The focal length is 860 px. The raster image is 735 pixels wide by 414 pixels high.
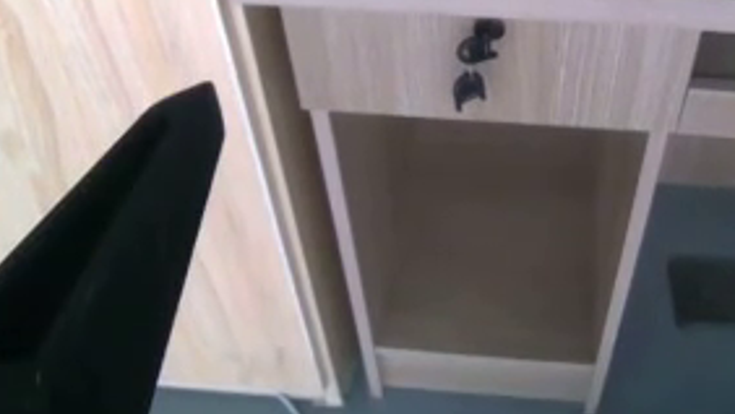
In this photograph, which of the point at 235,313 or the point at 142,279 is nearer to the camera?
the point at 142,279

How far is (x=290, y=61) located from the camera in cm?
70.4

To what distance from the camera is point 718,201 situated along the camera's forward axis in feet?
3.97

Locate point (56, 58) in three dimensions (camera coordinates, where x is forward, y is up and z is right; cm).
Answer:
(65.2, 11.0, -22.5)

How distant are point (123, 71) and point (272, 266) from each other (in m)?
0.26

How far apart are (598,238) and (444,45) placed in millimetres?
468

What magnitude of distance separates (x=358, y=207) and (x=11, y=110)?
0.32 metres

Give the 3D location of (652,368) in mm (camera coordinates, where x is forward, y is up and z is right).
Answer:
(1086, -208, 367)

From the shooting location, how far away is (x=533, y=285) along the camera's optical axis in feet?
3.43

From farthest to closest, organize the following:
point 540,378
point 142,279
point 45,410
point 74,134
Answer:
point 540,378 > point 74,134 > point 142,279 > point 45,410

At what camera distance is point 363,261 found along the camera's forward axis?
2.975 ft

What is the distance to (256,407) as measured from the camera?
111.0 centimetres

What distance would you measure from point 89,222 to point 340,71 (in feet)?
1.80

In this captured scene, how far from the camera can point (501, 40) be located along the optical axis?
59.0 cm

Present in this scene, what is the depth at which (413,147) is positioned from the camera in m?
1.16

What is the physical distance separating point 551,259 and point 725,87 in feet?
1.60

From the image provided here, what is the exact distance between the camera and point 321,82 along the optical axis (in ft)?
2.15

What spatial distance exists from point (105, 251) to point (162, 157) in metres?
0.02

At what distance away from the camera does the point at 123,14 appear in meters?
0.61

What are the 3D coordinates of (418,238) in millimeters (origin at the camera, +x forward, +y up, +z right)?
(1094, -40, 67)

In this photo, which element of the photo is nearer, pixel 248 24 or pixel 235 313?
pixel 248 24

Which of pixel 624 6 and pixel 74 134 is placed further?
pixel 74 134

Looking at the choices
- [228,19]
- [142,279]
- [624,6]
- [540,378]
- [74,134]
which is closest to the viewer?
[142,279]
